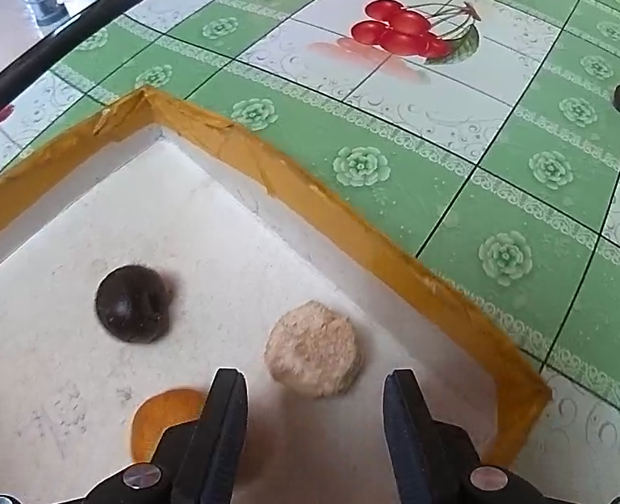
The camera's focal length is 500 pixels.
camera to the fruit-print tablecloth at [555, 119] distance pls
It may not be in the frame, in which case answer 'not visible'. Answer: 20.7 cm.
does the camera sit more than 10 cm from the spot at pixel [168, 217]
True or false? Answer: True.
What's the distance from my viewpoint to the spot at pixel [417, 394]? Answer: 10.6 cm.
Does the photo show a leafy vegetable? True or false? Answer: False.
